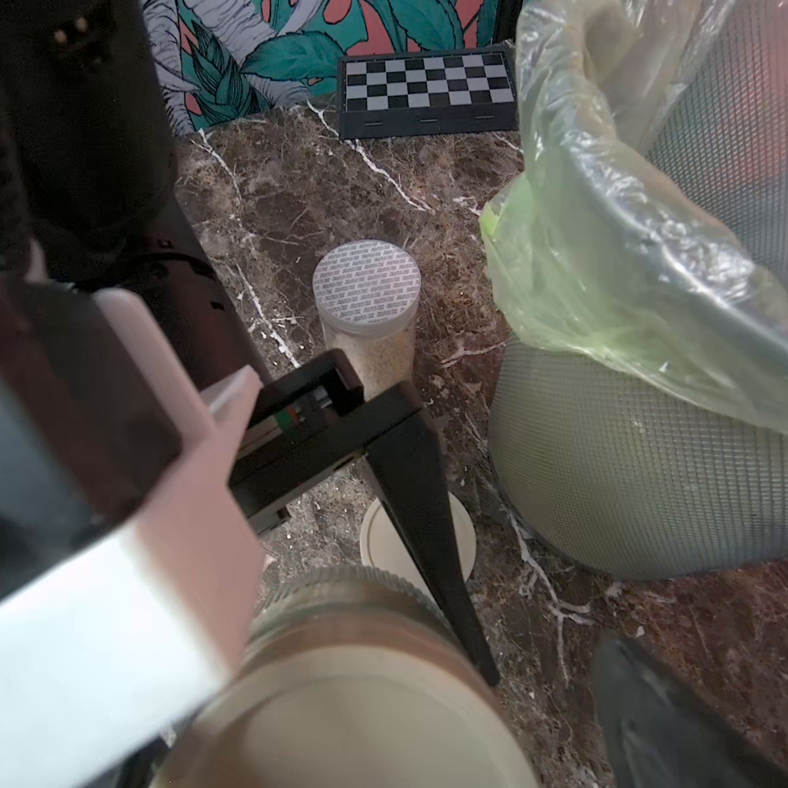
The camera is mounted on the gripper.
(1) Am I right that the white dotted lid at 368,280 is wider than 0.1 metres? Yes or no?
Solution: No.
